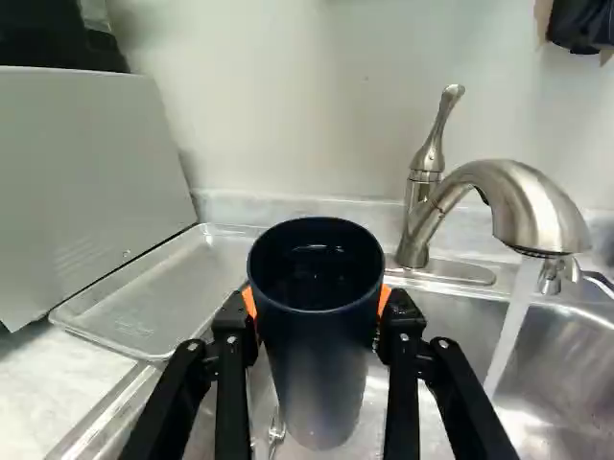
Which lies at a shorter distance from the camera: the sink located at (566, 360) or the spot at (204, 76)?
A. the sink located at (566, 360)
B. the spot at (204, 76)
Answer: A
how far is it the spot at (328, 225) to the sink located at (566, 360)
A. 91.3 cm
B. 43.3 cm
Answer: B
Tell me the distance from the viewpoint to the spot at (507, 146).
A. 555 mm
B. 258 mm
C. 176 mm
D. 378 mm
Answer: D
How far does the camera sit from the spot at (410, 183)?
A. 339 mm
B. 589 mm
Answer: A
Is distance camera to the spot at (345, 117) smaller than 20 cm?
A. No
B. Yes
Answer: A
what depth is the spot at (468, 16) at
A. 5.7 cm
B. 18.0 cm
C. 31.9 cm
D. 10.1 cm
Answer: C
